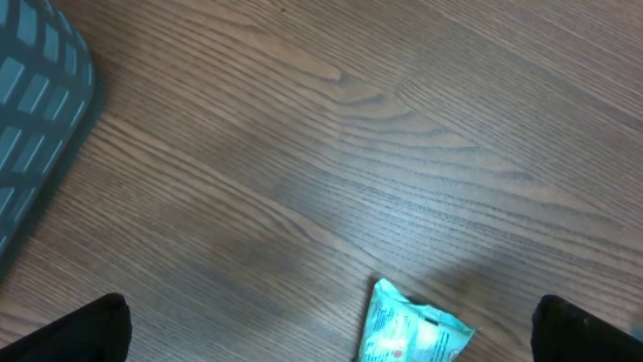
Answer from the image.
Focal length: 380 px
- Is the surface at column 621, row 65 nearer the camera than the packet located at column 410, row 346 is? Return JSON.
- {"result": false}
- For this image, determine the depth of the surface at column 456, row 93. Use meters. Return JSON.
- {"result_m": 0.325}
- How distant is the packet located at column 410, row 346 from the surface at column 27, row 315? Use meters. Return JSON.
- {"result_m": 0.290}
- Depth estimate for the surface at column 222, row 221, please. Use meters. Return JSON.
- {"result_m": 0.302}
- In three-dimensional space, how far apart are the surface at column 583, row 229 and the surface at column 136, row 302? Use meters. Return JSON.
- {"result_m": 0.370}
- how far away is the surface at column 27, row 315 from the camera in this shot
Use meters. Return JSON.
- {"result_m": 0.288}
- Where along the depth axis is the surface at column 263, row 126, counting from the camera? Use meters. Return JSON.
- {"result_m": 0.312}
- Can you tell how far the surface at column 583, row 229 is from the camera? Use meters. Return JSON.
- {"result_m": 0.320}
